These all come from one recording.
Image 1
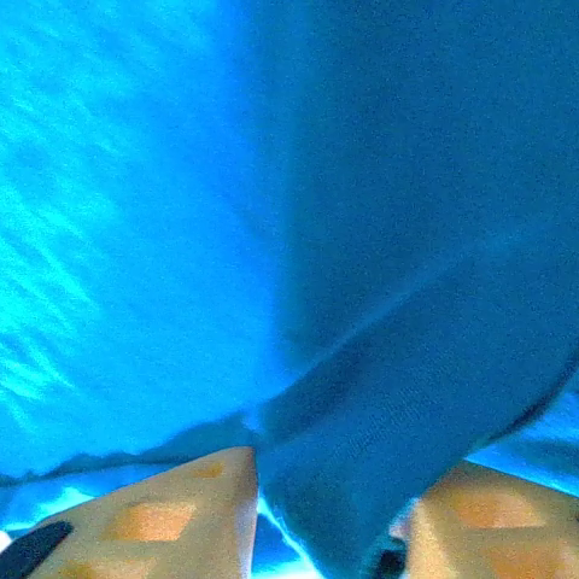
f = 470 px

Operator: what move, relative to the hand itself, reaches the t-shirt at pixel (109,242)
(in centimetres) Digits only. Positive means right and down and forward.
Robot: -6, -3, +6
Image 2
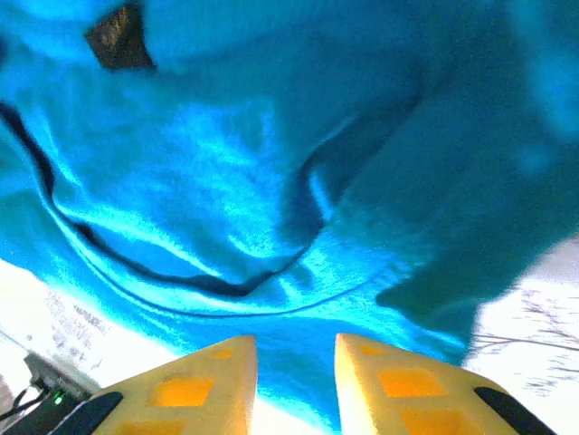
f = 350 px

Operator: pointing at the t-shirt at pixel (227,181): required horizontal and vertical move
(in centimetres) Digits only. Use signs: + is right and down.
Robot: -2, -4
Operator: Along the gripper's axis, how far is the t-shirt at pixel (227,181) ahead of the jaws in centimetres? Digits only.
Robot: 2
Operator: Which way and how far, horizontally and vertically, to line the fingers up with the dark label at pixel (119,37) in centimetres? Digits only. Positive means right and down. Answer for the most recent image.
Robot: -5, -8
